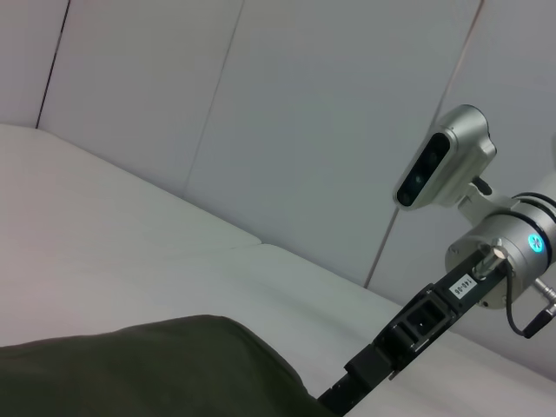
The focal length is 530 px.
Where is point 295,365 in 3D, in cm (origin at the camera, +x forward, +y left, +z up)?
(50.4, -2.2, -14.5)

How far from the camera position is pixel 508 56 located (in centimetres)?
76.7

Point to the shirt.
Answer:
(138, 368)

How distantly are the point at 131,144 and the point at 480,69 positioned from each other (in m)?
0.656

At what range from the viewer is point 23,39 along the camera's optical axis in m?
1.048

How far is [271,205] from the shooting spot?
3.077 ft

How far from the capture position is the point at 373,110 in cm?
85.3

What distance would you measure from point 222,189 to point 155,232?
10.04 inches

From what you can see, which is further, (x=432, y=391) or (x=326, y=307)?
(x=326, y=307)

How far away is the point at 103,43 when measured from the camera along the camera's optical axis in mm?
1077

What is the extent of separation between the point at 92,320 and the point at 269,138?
0.551 metres

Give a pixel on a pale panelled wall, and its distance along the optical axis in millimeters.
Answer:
(261,103), 941 millimeters

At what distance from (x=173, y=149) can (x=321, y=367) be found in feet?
2.041

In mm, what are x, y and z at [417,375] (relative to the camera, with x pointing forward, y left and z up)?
(587, -160, -180)

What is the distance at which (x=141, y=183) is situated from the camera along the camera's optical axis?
100.8 centimetres

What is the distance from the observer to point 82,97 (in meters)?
1.108

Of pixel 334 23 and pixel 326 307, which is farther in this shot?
pixel 334 23

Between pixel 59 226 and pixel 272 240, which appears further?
pixel 272 240

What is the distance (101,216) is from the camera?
0.734m
